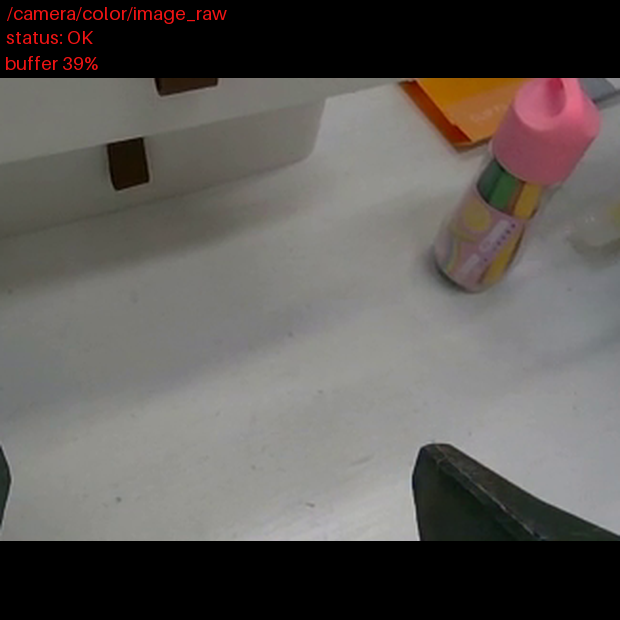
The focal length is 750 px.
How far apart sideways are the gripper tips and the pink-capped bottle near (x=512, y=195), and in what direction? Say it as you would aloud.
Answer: Right fourteen centimetres
